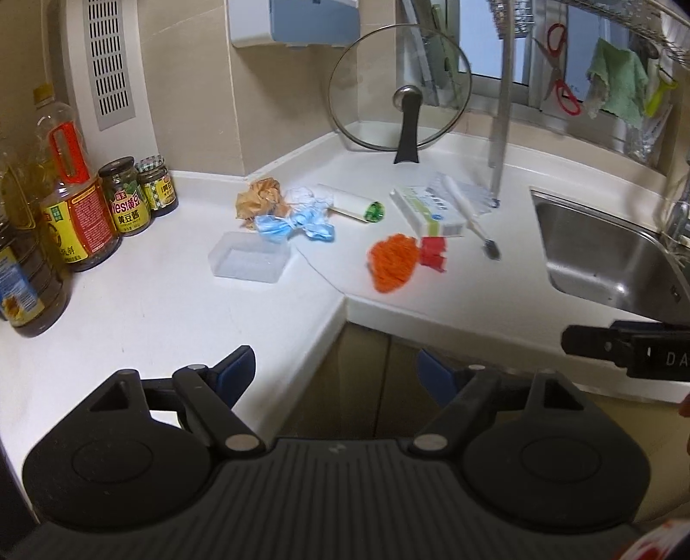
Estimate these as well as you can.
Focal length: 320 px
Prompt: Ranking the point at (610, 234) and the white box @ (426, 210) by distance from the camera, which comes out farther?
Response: the point at (610, 234)

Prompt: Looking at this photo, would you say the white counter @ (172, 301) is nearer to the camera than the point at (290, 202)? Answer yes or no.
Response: yes

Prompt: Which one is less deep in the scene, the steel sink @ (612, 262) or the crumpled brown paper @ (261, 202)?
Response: the crumpled brown paper

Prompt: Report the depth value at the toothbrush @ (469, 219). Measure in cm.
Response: roughly 42.7 cm

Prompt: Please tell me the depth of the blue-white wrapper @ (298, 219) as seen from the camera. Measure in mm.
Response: roughly 407 mm

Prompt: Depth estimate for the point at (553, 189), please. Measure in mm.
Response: roughly 608 mm

